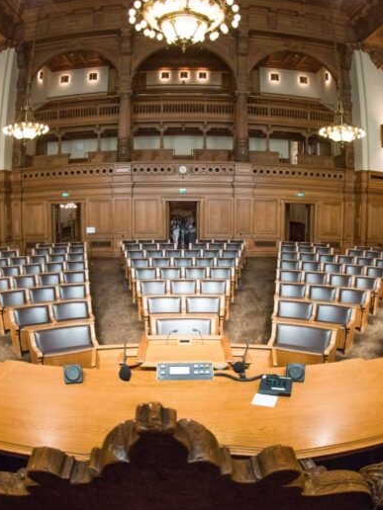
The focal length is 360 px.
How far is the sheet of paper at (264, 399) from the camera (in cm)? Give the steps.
Opposite edges: (252, 398), (277, 402)
Physical size across the line of sight ~ 13.4 cm
Apparent size = sqrt((277 - 252)**2 + (402 - 398)**2) = 25 px
Distance = focal length * physical size / apparent size = 360 * 13.4 / 25 = 193.0 cm
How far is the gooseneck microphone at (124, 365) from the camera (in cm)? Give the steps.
Opposite edges: (125, 343), (124, 381)
Physical size across the line of sight ~ 22.9 cm
Apparent size = sqrt((125 - 124)**2 + (381 - 343)**2) = 38 px
Distance = focal length * physical size / apparent size = 360 * 22.9 / 38 = 216.9 cm
